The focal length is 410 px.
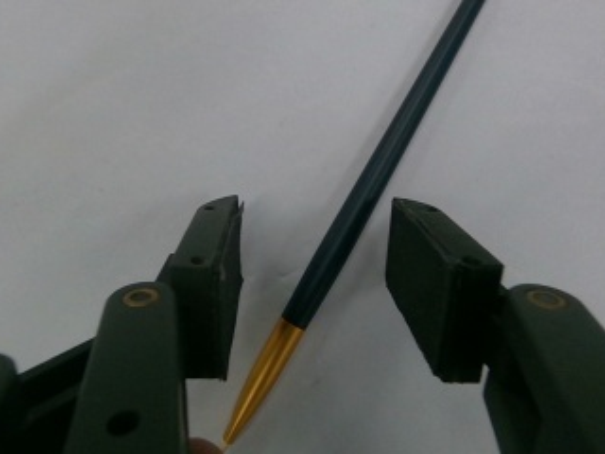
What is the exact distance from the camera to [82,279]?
0.381 feet

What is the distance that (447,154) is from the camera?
119 millimetres

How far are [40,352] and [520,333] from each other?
0.406ft

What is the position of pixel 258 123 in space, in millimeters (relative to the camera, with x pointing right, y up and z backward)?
(-13, 30, -118)

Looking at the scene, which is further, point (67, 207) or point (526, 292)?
point (67, 207)

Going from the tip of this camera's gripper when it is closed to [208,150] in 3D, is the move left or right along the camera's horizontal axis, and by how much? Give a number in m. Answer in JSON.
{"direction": "left", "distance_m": 0.029}

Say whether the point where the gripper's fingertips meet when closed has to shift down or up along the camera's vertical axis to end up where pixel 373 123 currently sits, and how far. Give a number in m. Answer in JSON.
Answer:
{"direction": "up", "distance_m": 0.031}

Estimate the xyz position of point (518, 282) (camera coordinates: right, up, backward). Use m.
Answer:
(0.060, -0.016, -0.118)

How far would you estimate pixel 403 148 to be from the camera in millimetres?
115

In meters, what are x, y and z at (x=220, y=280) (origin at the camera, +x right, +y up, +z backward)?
(-0.015, -0.010, -0.072)

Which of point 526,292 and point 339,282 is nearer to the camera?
point 526,292

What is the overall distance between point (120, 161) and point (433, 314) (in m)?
0.09

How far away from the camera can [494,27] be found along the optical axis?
119 millimetres

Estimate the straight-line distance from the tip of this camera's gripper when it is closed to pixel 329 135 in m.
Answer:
0.03

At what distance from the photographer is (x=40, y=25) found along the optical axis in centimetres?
11.7

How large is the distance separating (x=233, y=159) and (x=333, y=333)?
0.06 meters

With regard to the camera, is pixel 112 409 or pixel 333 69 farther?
pixel 333 69

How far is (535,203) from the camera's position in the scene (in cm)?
11.9

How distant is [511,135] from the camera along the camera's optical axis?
0.390 feet

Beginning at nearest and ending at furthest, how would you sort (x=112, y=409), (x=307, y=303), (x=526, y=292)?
(x=112, y=409)
(x=526, y=292)
(x=307, y=303)

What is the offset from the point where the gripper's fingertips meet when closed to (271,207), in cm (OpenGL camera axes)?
(-1.1, 0.8, -0.6)

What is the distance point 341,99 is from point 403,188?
0.101 feet

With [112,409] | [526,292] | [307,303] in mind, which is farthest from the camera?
[307,303]

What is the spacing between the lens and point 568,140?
0.391ft

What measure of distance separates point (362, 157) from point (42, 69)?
99 mm

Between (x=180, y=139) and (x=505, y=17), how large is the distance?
0.10 metres

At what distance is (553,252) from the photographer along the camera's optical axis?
11.9 centimetres
